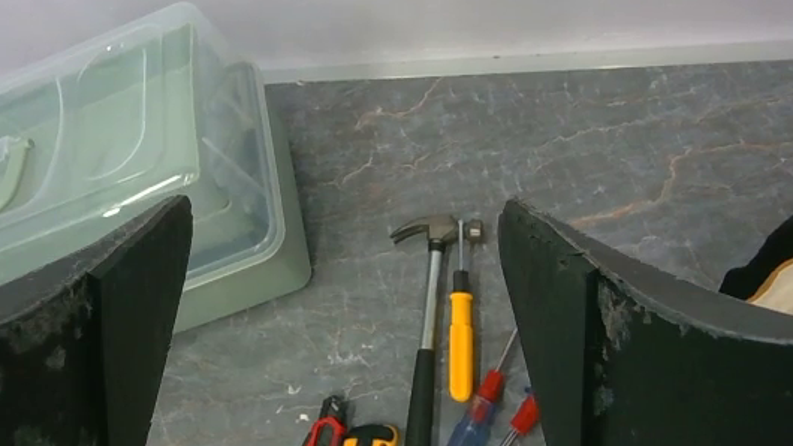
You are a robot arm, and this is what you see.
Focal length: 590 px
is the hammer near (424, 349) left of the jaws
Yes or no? no
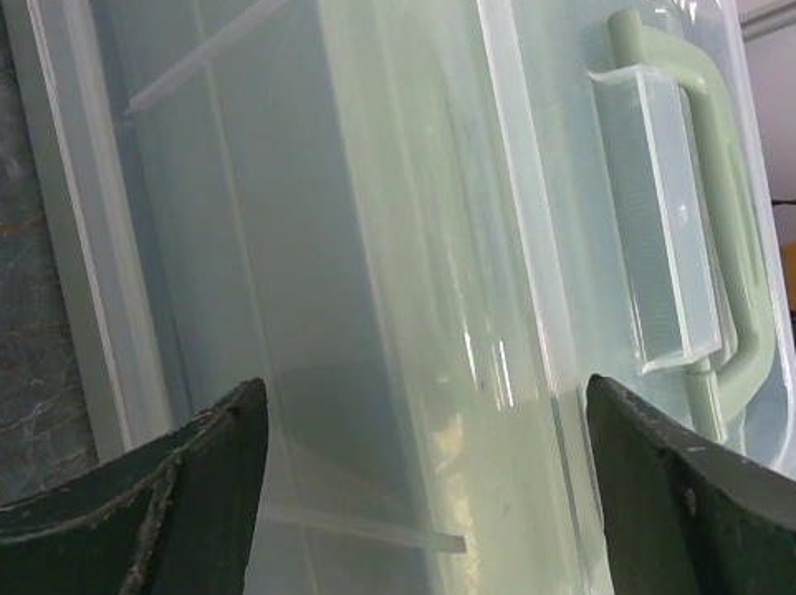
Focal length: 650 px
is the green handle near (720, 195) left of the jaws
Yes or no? no
